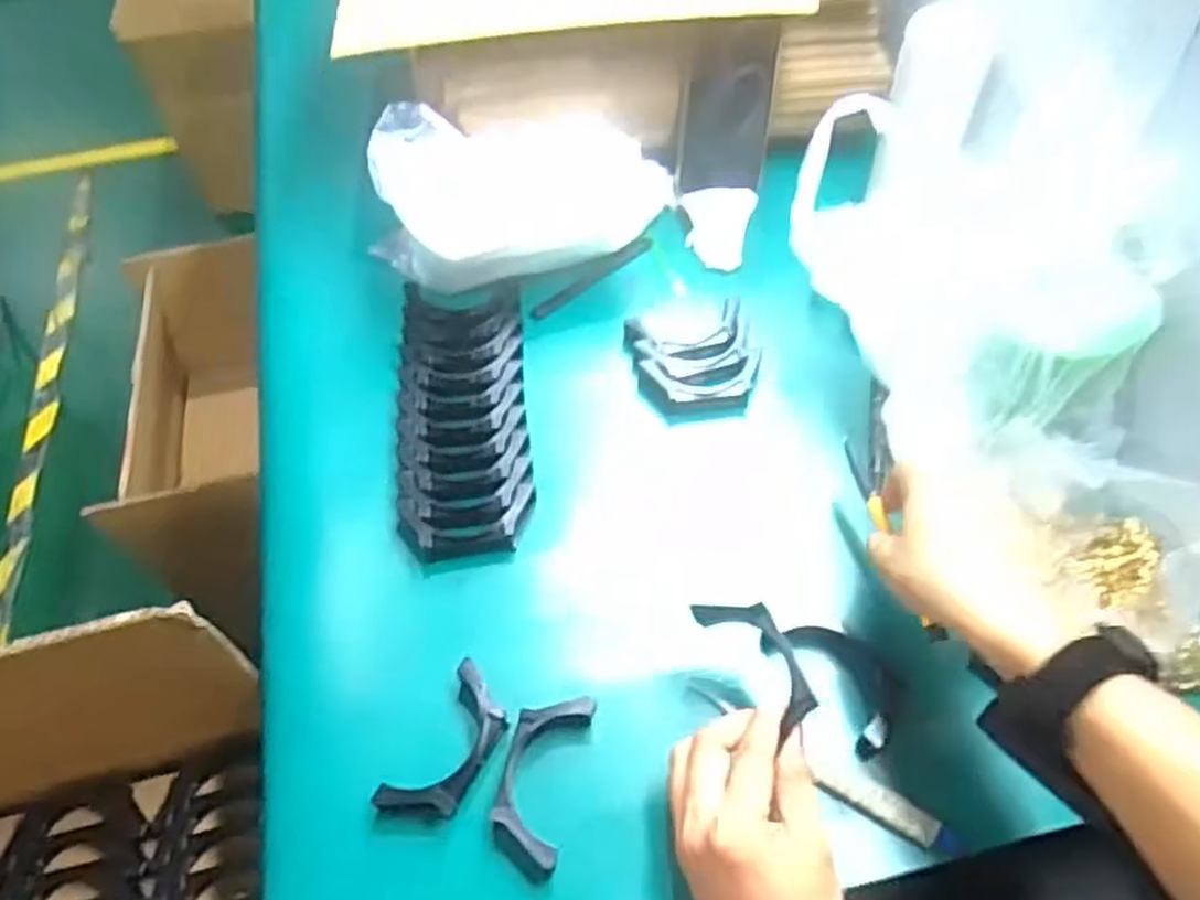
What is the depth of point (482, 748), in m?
0.480
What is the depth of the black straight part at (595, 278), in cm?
71.5
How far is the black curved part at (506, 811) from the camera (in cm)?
48.3
